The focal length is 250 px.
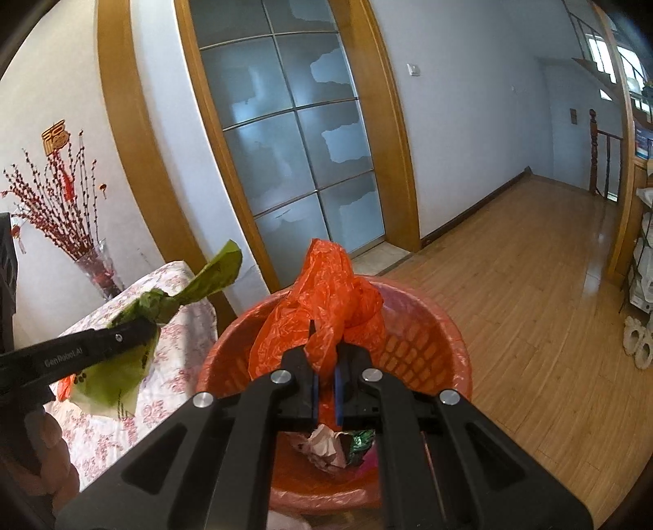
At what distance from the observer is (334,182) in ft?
4.920

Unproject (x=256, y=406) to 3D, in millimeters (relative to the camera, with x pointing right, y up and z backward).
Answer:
(-20, -41, -63)

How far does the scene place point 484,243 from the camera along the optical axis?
154.8 cm

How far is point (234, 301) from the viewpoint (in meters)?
1.125

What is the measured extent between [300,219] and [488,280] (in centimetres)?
118.2

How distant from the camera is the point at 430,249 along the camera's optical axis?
165.2cm

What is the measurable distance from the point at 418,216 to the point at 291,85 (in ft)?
3.755

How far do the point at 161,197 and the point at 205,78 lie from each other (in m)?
0.504

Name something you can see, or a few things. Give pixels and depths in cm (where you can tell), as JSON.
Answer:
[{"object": "orange plastic bag", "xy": [327, 294], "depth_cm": 12.2}, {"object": "green wrapper", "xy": [359, 442]}, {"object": "red bin", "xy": [445, 326], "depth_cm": 22.1}]

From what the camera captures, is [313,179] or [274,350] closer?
[274,350]

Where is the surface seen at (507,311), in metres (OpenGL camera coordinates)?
(0.932, -0.228, -1.020)

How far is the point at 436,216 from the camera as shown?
166.3cm

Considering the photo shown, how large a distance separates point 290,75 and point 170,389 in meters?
1.498

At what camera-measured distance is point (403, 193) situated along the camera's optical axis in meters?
1.477

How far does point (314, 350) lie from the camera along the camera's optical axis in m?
0.095

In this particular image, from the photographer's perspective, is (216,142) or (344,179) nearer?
(216,142)

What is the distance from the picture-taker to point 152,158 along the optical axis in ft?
2.330

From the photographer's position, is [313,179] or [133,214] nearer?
[133,214]
